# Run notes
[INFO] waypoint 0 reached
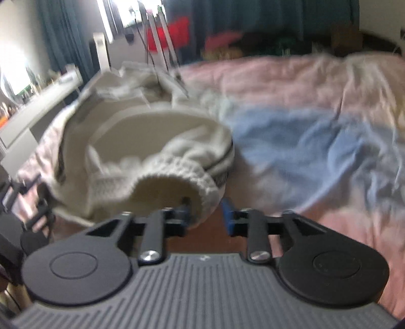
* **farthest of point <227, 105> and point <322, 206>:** point <227, 105>
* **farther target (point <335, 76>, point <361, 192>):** point <335, 76>
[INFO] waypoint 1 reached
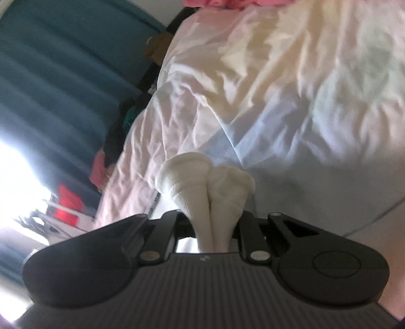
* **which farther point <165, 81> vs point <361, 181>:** point <165, 81>
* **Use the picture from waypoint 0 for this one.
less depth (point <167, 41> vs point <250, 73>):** point <250, 73>
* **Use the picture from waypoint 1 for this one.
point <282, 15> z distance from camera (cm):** 28.6
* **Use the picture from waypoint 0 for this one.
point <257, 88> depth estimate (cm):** 41.4
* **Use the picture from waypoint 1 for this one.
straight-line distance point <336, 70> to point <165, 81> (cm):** 45.9
